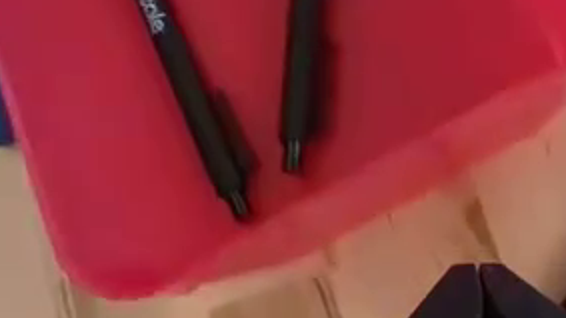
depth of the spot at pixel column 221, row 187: 0.198 metres
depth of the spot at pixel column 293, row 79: 0.193 metres
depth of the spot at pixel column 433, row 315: 0.081 metres
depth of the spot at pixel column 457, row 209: 0.175 metres
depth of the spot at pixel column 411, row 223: 0.180 metres
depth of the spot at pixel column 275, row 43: 0.206 metres
